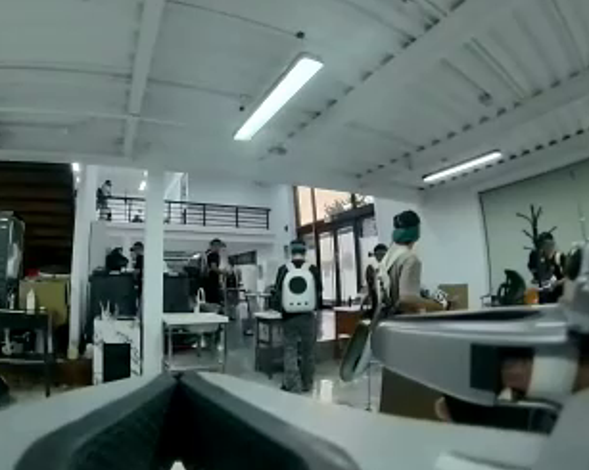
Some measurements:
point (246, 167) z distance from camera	377 centimetres
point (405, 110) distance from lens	298 centimetres
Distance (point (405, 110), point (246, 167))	198 centimetres
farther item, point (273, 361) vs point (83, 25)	point (273, 361)
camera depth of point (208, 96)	234 centimetres
